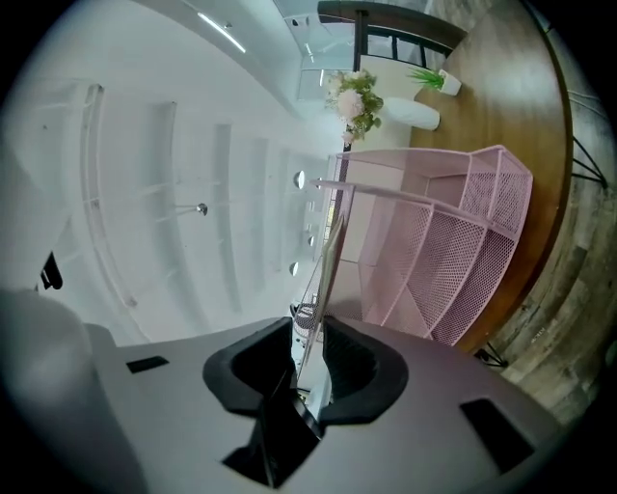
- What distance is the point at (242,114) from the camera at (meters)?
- 2.08 m.
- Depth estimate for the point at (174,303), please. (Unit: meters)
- 2.15 m.
